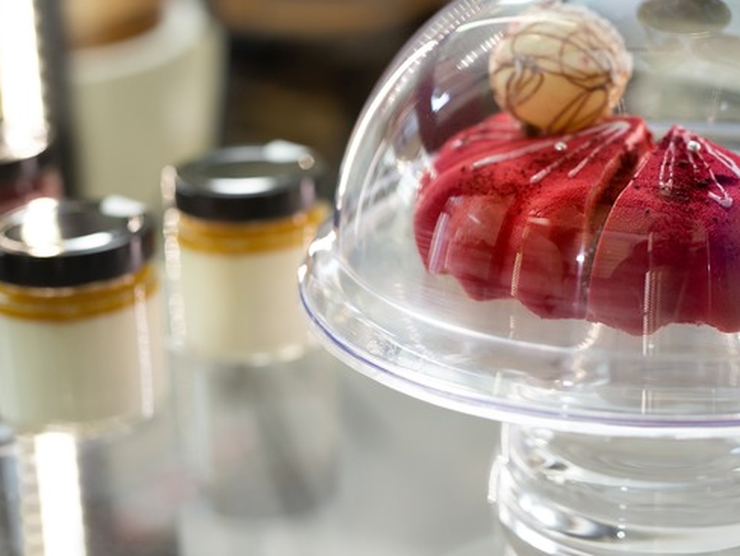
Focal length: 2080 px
distance from the red dessert at (624,229) to the black jar lid at (68,241): 26 cm
range to the white filled jar at (74,315): 86 cm
real distance the white filled jar at (74,315) to the round beige pastry at (559,68): 24 cm
the red dessert at (624,229) depth value: 73 cm
the glass dome rim at (718,426) depth: 70 cm
